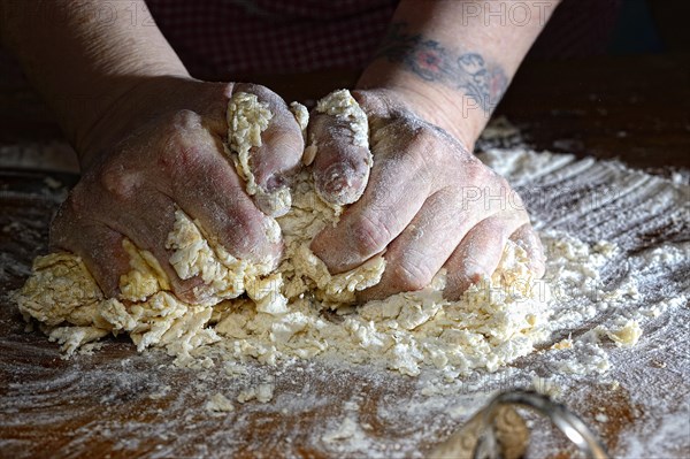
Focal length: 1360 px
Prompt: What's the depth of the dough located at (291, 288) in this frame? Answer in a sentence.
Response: It's 596 millimeters away.

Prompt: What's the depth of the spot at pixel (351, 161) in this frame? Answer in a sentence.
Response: It's 578 millimeters away.

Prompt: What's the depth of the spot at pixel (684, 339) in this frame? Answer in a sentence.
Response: It's 580 millimeters away.

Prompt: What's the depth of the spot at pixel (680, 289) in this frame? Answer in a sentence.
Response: It's 631 millimeters away.

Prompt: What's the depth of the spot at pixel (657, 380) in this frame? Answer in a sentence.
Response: It's 547 millimeters away.

